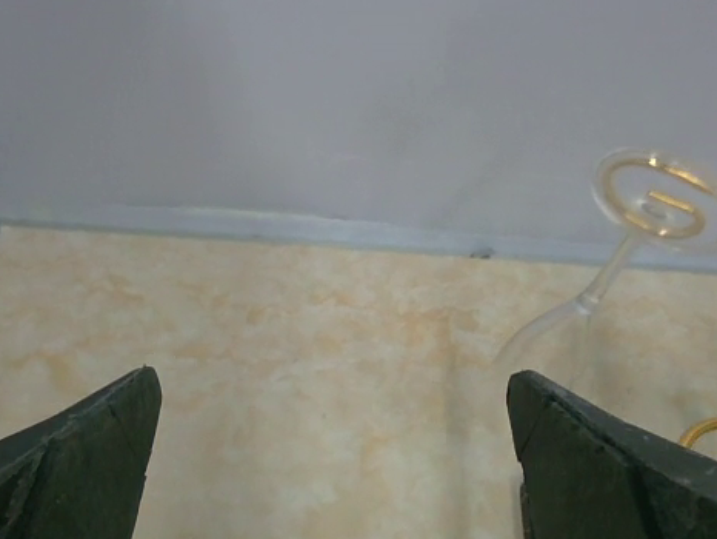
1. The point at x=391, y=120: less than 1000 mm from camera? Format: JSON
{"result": true}
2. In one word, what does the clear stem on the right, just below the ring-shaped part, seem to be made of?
Plastic
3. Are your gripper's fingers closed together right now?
No, they're apart.
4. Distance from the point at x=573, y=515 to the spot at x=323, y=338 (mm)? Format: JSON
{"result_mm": 455}
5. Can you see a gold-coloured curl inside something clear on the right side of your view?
Yes, on the right.
